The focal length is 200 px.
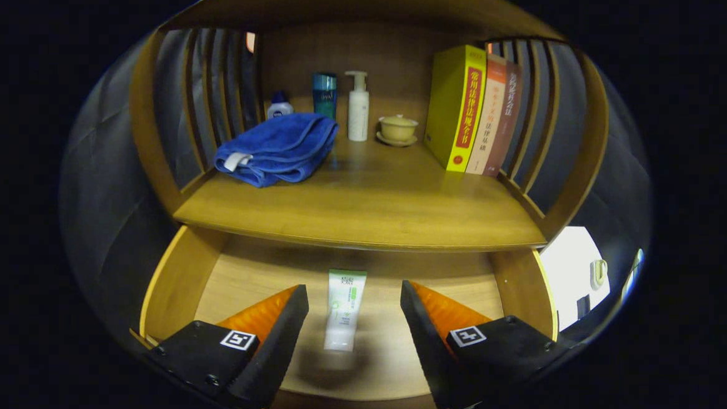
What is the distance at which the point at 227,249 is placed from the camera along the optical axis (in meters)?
0.319

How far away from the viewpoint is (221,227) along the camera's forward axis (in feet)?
0.682

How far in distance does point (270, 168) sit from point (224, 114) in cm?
20.1

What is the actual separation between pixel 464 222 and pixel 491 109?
9.29 inches

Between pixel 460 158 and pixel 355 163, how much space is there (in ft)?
0.635

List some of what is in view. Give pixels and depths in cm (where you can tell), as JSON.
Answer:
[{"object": "single tube", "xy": [344, 309], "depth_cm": 24.7}, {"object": "countertop", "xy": [361, 214], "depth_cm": 23.8}, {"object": "drawer", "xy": [180, 281]}]

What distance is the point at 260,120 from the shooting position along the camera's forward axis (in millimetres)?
436

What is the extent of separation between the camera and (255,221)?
0.715ft

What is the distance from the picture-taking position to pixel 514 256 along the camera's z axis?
255 millimetres

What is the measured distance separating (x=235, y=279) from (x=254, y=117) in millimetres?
414

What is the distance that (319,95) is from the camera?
37.3 cm

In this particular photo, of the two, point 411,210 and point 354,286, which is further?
point 354,286

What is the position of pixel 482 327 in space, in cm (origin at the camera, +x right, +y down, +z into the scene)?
(5.5, 6.4, 6.5)

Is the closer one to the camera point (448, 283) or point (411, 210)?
point (411, 210)

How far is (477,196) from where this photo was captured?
28.9 centimetres

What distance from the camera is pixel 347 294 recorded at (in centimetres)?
26.7

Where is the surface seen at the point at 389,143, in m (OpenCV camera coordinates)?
(0.059, -0.154, 0.432)

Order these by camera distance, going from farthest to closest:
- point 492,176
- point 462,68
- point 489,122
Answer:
point 492,176, point 489,122, point 462,68
